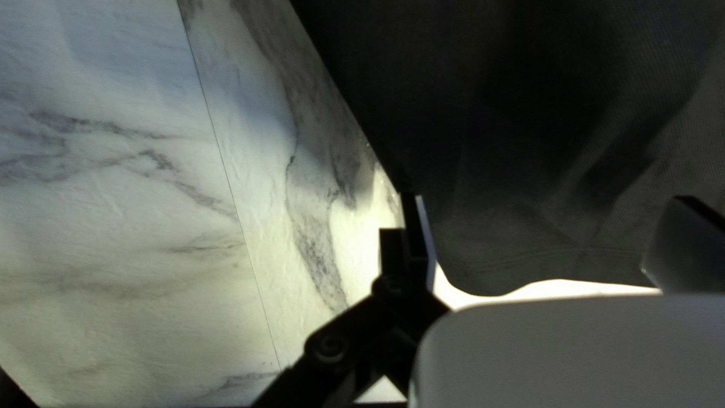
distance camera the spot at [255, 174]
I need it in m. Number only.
0.160
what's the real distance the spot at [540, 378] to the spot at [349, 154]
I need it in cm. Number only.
10.6
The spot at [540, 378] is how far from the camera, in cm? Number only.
6.8
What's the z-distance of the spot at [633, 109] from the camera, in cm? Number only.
14.2
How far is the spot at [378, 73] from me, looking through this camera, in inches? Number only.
5.3
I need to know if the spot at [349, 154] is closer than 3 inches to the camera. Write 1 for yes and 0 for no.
0
